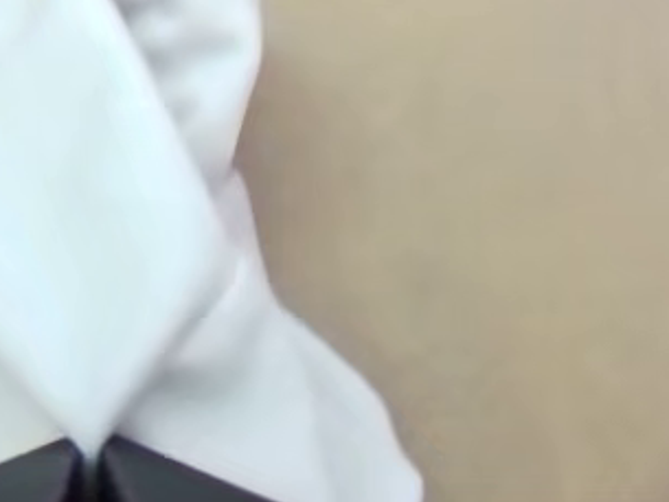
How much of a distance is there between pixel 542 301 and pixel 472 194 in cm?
4.5

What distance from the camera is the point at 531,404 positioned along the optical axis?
0.244m

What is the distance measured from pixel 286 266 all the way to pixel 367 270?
0.089 feet

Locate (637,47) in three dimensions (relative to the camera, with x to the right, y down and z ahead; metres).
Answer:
(0.148, -0.092, 0.328)

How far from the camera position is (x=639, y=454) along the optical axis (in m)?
0.253

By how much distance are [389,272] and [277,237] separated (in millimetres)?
38

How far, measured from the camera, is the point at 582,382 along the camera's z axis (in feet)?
0.833

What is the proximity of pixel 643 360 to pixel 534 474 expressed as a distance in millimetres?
67

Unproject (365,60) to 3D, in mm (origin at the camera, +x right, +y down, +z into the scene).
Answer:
(13, -69, 270)

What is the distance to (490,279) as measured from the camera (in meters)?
0.255

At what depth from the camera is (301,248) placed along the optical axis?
235mm

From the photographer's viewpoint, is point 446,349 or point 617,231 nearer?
point 446,349

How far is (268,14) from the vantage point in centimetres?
26.5

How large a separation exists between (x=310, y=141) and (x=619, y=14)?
0.611 feet

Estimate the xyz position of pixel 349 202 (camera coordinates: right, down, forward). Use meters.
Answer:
(0.005, -0.016, 0.247)

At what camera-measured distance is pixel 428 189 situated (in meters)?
0.259

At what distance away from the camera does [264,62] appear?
0.256 meters

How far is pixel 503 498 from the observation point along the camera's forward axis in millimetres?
230

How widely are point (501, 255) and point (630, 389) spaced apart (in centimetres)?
7.1

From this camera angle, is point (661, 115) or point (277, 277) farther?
point (661, 115)
